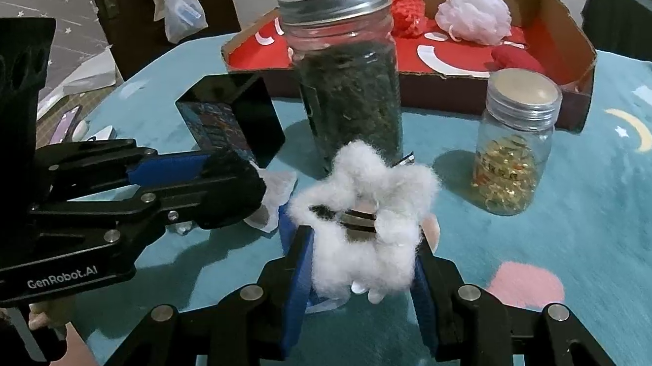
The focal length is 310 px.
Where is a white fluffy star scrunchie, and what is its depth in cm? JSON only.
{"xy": [378, 264], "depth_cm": 9.8}
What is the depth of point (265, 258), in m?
0.170
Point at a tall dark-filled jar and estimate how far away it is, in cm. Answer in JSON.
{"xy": [336, 28], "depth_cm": 12.6}
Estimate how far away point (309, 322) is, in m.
0.136
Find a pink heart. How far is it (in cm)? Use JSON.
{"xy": [517, 284], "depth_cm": 13.3}
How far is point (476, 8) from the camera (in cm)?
32.0
